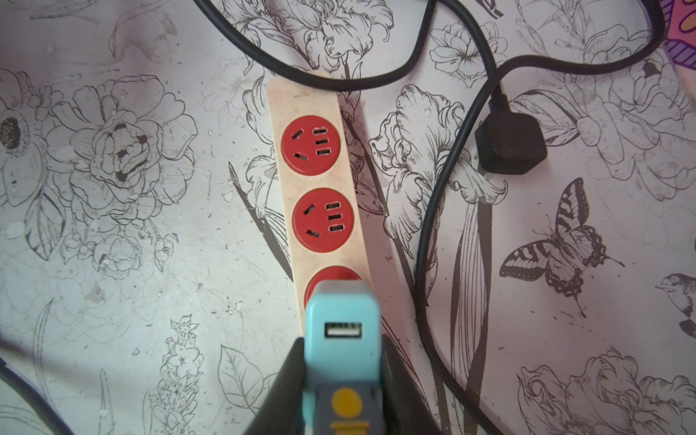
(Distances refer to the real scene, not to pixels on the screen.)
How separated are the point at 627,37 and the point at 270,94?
0.304m

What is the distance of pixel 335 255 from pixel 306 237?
2.0cm

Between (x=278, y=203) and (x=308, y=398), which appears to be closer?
(x=308, y=398)

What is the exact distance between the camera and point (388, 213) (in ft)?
0.591

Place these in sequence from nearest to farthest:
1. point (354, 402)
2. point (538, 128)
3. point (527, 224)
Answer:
1. point (354, 402)
2. point (538, 128)
3. point (527, 224)

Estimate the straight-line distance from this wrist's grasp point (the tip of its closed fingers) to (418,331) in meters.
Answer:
0.095

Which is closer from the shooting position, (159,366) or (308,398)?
(308,398)

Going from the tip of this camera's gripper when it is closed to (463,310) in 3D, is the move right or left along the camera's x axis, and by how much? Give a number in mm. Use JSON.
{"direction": "right", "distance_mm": 86}

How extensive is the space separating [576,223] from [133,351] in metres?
0.328

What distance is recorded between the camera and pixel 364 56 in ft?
0.644

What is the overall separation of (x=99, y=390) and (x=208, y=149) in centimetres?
16.3

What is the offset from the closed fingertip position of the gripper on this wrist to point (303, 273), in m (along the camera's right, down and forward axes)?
(-0.023, -0.018, 0.049)

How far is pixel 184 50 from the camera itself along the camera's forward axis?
0.190 m

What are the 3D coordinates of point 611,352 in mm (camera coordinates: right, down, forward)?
(195, 93, 176)

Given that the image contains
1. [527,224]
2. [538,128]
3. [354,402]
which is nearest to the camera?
[354,402]

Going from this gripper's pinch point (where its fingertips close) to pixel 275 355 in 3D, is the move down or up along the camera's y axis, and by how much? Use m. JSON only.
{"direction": "down", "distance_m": 0.038}

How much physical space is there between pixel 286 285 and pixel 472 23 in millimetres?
228

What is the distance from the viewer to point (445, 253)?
0.179 metres

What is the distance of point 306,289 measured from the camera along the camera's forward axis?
14.3cm

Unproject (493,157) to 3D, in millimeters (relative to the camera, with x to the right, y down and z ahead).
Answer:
(95, -33, 154)

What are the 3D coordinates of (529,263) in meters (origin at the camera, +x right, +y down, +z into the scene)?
(0.140, 0.035, 0.181)

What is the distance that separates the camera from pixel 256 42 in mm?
194

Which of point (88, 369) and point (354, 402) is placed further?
point (88, 369)

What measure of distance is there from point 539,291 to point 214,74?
28.8cm

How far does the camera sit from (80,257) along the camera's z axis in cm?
16.7

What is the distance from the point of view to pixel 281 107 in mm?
157

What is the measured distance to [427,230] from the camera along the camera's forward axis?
17.5cm
